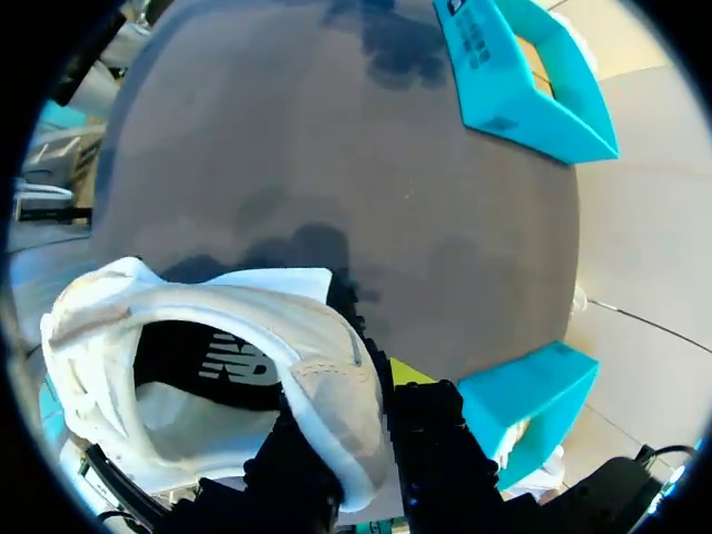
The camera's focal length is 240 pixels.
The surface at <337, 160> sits 25.3 cm from the camera.
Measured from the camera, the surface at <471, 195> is 29.6 cm away.
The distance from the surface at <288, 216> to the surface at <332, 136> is 11.1 cm.
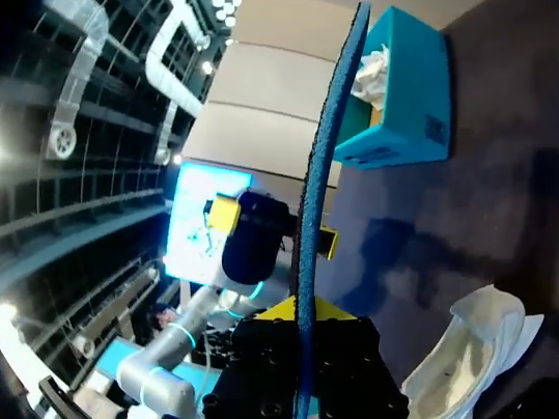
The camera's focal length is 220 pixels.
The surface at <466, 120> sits 23.2 cm from the camera.
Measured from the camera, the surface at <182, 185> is 173.7 cm away.
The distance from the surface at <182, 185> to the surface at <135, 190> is 465.1 cm.
